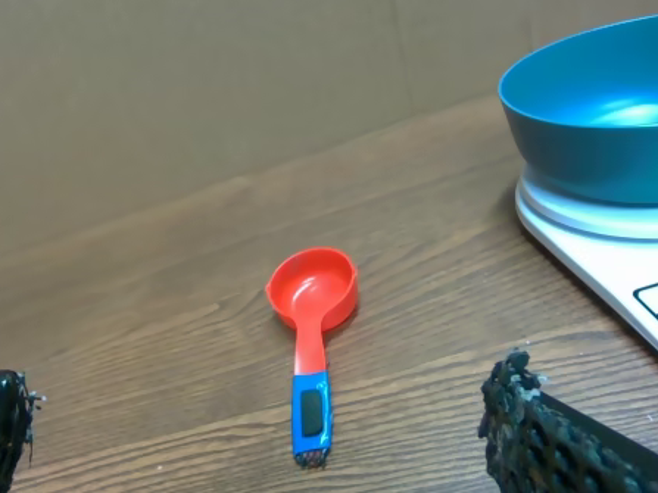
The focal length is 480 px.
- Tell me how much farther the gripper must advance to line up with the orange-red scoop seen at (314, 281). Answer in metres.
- That'd be 0.233 m.
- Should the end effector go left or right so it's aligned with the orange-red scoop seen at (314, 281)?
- Right!
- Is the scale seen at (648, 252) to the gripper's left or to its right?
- Right, that's it.
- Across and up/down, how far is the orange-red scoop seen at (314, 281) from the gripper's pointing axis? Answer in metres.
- The gripper should go 0.039 m right and 0.120 m down.
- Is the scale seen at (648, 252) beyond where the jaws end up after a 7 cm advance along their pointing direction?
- yes
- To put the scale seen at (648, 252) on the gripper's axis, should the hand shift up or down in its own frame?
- For pointing at the scale seen at (648, 252), the required vertical shift in the gripper frame is down.
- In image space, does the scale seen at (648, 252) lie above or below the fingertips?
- In the 2D image, the scale seen at (648, 252) is above the fingertips.
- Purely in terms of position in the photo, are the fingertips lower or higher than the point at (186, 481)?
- In the photo, the fingertips appear higher than the point at (186, 481).
